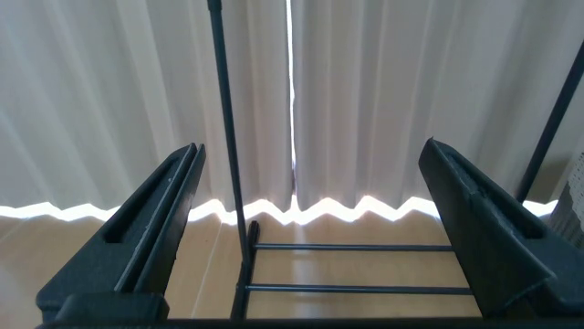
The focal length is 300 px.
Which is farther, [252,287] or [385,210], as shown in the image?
[385,210]

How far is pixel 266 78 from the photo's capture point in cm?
89.4

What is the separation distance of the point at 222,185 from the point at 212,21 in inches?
24.50

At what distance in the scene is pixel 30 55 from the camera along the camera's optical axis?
0.880 m

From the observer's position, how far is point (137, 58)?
874 millimetres

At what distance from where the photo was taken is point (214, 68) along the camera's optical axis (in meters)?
0.866

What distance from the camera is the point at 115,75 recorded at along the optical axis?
0.902 metres

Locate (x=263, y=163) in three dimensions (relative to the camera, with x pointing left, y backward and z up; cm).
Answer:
(8.6, -105.9, 0.1)

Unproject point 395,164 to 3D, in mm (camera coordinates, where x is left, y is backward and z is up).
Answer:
(-374, -1029, -5)

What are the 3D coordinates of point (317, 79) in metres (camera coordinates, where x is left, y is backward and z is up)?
(-0.088, -0.886, 0.248)

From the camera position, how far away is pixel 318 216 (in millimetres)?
1129

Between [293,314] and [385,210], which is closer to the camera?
[293,314]

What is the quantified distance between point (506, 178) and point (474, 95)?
1.183 feet

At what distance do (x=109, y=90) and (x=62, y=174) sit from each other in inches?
17.22

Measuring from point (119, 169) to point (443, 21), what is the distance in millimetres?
1144

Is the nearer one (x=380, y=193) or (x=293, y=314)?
(x=293, y=314)

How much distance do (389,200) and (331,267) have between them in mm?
348

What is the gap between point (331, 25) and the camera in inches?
31.81

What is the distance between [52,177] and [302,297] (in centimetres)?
102.8

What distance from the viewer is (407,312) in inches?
32.13

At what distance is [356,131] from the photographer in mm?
960
